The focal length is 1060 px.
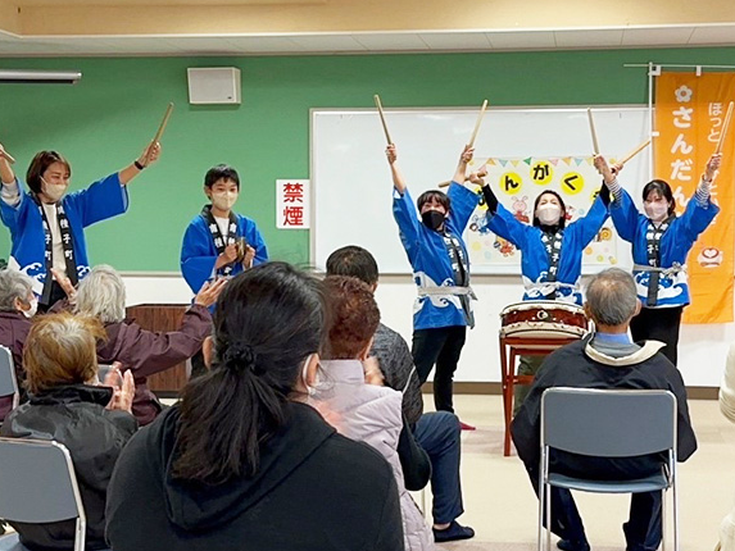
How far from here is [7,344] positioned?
4.51 m

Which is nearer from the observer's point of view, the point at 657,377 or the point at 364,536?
the point at 364,536

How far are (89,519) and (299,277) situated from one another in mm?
1381

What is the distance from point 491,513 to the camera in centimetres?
457

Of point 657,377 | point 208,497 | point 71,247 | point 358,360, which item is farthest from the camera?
point 71,247

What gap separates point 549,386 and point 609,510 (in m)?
1.20

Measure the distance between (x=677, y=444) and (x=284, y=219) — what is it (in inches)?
180

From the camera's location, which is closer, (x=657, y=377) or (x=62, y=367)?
(x=62, y=367)

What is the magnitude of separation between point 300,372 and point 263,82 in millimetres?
6190

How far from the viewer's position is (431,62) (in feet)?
24.4

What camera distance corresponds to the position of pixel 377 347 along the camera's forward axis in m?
3.08

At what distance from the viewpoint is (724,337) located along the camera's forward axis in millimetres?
7236

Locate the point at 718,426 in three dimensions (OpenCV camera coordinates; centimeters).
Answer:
(215, 92, 644)

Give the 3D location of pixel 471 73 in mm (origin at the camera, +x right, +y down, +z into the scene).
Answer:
(726, -1411, 7392)

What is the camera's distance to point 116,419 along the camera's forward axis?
2.81m

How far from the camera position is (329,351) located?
242 cm

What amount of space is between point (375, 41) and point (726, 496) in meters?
3.79

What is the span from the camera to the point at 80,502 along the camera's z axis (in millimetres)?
2664

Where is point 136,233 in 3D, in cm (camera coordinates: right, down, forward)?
(-170, -31, 784)

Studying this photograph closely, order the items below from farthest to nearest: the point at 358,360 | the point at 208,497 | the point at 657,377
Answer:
the point at 657,377
the point at 358,360
the point at 208,497

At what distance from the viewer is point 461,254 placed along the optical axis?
566 cm

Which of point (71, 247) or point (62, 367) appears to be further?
point (71, 247)

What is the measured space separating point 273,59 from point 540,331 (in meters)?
3.28
